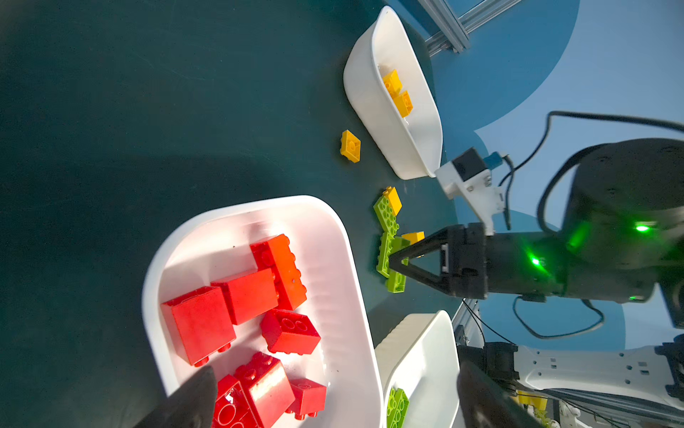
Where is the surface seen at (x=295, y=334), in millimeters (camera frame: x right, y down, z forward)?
(-37, 83, 210)

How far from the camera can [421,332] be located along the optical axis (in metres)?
0.350

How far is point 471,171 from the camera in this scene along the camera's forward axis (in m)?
0.257

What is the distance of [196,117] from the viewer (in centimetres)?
20.0

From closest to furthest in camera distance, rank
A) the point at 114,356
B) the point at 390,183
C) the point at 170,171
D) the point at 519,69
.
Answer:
the point at 114,356 < the point at 170,171 < the point at 390,183 < the point at 519,69

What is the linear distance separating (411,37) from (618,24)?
1.392ft

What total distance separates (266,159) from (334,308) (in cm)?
16.1

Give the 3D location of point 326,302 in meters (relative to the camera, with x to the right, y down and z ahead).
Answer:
(-0.012, 0.070, 0.257)

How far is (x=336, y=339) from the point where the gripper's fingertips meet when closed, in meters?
0.176

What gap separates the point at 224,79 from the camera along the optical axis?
0.221 metres

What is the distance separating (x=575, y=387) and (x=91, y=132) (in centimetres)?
68.9

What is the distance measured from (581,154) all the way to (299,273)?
0.254 m

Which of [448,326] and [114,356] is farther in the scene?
[448,326]

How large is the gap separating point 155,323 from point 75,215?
8.9 centimetres

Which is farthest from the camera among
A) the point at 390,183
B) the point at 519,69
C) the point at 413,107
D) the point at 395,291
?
the point at 519,69

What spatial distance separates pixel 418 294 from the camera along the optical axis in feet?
1.574

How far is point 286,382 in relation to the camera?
0.662 ft

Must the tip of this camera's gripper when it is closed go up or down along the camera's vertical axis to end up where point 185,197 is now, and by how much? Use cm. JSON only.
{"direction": "up", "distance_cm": 7.6}

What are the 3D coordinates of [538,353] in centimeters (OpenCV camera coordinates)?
(38.2, 21.5, 45.6)

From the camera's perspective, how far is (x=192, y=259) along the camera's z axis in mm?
187

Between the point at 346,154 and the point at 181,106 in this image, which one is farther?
the point at 346,154

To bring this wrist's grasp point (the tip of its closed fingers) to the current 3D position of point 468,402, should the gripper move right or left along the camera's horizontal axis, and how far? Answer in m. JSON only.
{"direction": "right", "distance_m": 0.046}

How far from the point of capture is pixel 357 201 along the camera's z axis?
0.356 metres

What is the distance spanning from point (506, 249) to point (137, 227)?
0.303 metres

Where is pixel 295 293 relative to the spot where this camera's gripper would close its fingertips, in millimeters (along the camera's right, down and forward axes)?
(-39, 2, 124)

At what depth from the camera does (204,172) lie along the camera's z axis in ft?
0.657

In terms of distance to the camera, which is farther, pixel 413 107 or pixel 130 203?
pixel 413 107
